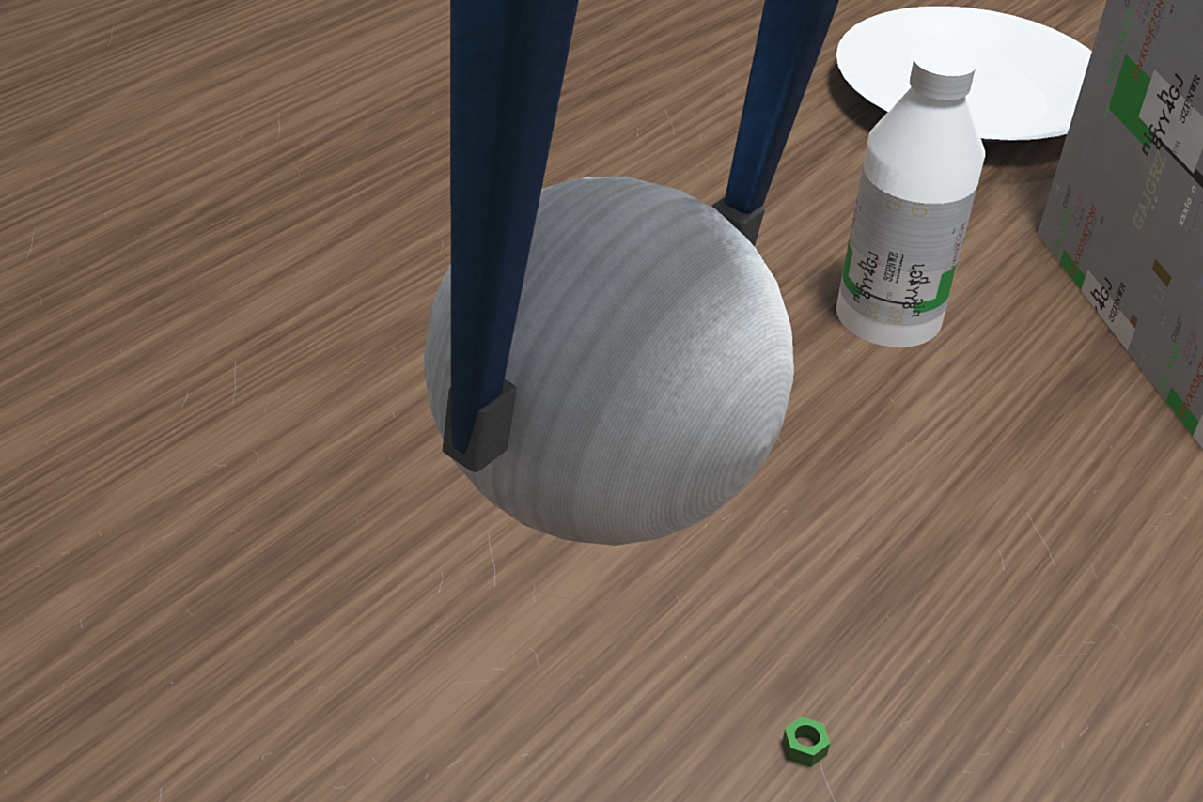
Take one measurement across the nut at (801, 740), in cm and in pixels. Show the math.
Physical span ~ 1.8 cm
Opposite edges: (784, 734), (827, 749)
Span in pixels = sqrt((827 - 784)**2 + (749 - 734)**2) = 46 px
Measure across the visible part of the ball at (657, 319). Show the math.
Physical span ~ 6.2 cm
Opposite edges: (585, 542), (697, 199)
Span in pixels = sqrt((697 - 585)**2 + (542 - 199)**2) = 361 px
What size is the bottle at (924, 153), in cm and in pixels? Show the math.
Physical span ~ 16.1 cm
Opposite edges: (877, 344), (951, 48)
Span in pixels = sqrt((951 - 877)**2 + (344 - 48)**2) = 305 px
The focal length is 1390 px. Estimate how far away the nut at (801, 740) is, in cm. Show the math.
Depth = focal length * physical span / span in pixels = 1390 * 1.8 / 46 = 54.4 cm
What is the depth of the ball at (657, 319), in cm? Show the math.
Depth = focal length * physical span / span in pixels = 1390 * 6.2 / 361 = 23.9 cm
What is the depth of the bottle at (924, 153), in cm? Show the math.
Depth = focal length * physical span / span in pixels = 1390 * 16.1 / 305 = 73.4 cm
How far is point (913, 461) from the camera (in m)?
0.687
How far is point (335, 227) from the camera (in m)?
0.819
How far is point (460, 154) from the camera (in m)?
0.183
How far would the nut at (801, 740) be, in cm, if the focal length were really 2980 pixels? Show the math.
Depth = focal length * physical span / span in pixels = 2980 * 1.8 / 46 = 116.6 cm
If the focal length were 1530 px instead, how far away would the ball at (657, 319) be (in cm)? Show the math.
Depth = focal length * physical span / span in pixels = 1530 * 6.2 / 361 = 26.3 cm
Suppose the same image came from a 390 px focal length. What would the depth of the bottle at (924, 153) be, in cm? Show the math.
Depth = focal length * physical span / span in pixels = 390 * 16.1 / 305 = 20.6 cm
